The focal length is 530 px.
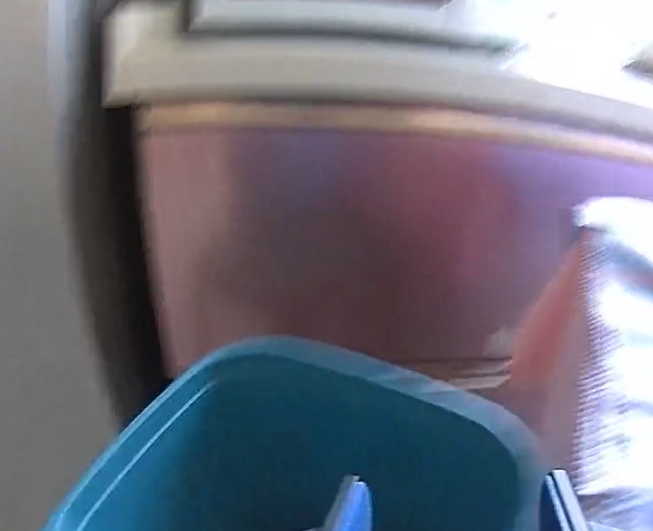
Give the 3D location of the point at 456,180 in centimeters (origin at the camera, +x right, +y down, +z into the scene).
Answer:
(12.5, -8.5, 50.8)

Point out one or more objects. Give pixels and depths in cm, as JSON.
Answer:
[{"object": "maroon cabinet", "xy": [364, 228], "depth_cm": 52.7}, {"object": "teal bin", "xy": [175, 486], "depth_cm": 24.4}]

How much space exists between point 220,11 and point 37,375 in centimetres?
45.0

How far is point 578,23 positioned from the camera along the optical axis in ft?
3.141

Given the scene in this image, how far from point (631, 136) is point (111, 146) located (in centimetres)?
54.0

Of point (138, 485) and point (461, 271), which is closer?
point (138, 485)

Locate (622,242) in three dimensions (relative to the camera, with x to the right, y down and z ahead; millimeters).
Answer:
(173, -18, 278)

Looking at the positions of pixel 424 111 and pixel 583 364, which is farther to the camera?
pixel 424 111

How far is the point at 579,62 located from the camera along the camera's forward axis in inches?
26.68

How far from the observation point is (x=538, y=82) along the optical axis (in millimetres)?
461

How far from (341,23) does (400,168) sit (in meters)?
0.242

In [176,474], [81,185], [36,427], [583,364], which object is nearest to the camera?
[583,364]

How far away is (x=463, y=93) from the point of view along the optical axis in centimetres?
46.4

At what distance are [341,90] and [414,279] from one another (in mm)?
217

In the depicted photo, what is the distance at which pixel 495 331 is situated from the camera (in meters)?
0.603

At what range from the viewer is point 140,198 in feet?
1.687

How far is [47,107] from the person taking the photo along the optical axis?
13.97 inches

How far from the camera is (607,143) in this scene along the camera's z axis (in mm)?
494
